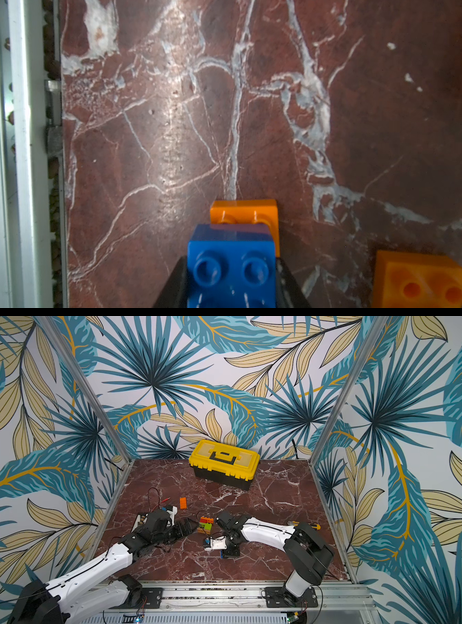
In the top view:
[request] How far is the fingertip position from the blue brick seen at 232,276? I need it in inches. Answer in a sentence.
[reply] Measured at the fingertips, my distance to the blue brick seen at 232,276 is 0.5 in.
